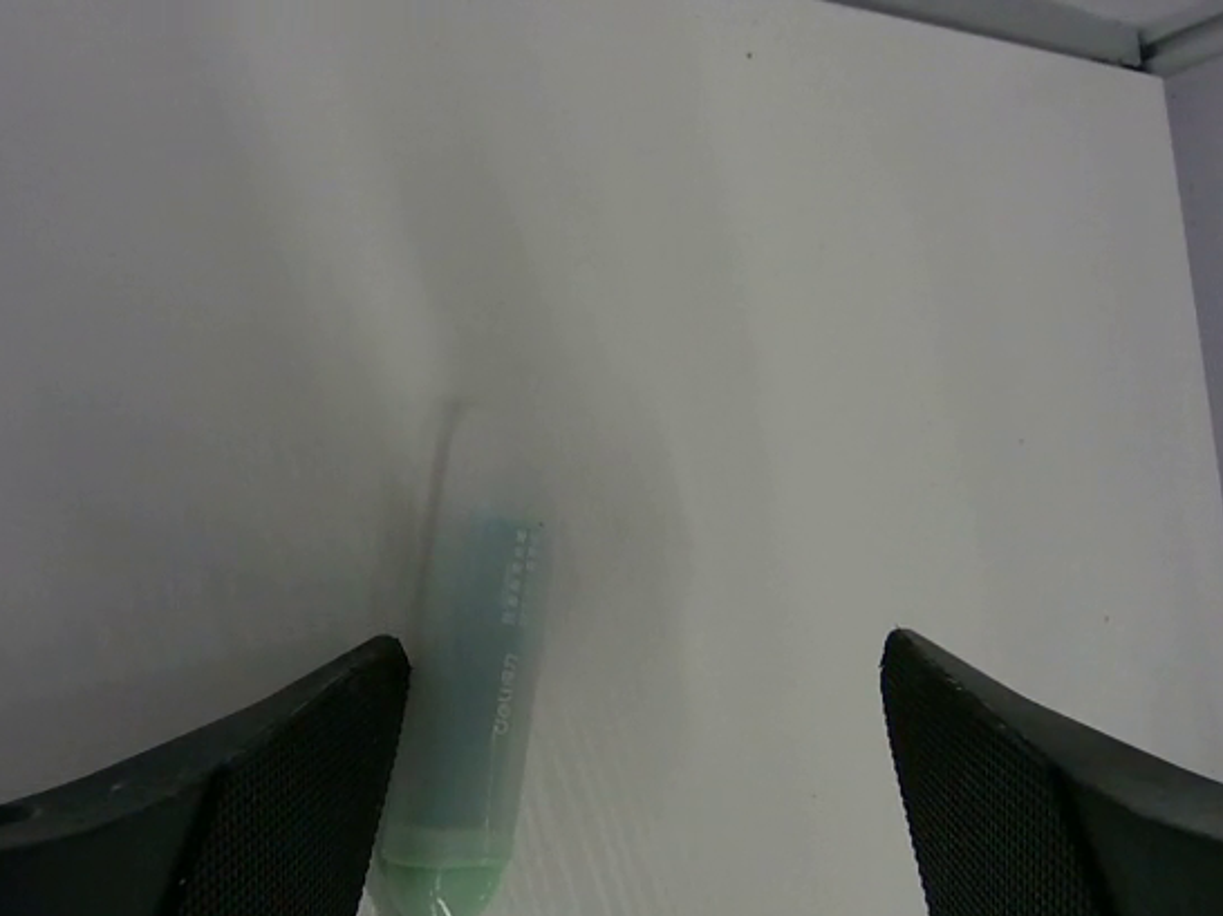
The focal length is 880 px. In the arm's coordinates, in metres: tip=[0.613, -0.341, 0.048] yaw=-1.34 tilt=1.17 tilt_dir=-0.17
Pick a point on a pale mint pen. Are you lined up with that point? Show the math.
Pale mint pen: pixel (444, 845)
Going straight down, the gripper lands at: (545, 652)
Offset right in the image: about -0.022 m
Offset up in the image: about -0.033 m
Image right, in the arm's axes = (cos(yaw), sin(yaw)) = (cos(-1.34), sin(-1.34)) = (0.229, -0.973)
Image up, in the arm's axes = (-sin(yaw), cos(yaw)) = (0.973, 0.229)
Move = offset right * image right + offset up * image up = -0.022 * (0.229, -0.973) + (-0.033) * (0.973, 0.229) = (-0.037, 0.014) m
New position = tip + move = (0.613, -0.341) + (-0.037, 0.014) = (0.576, -0.327) m
Distance to move = sqrt((-0.037)^2 + 0.014^2) = 0.040 m
Lined up (within 0.02 m)? 0.040 >= 0.02, so no
